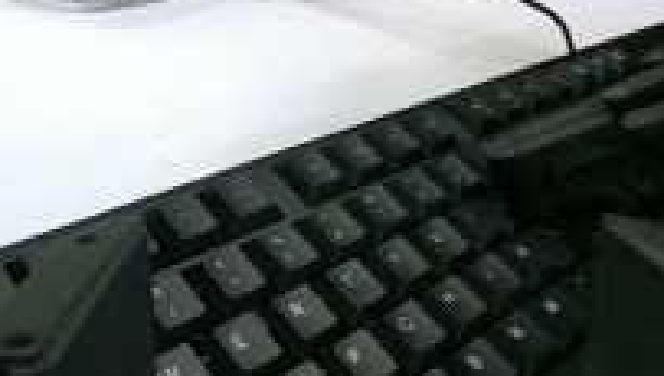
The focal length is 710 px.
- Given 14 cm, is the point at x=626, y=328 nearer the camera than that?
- yes
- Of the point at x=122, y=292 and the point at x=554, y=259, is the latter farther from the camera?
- yes
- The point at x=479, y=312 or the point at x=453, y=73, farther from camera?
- the point at x=453, y=73
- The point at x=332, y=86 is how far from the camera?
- 30.3 cm
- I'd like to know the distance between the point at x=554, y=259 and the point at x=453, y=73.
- 13.8 cm
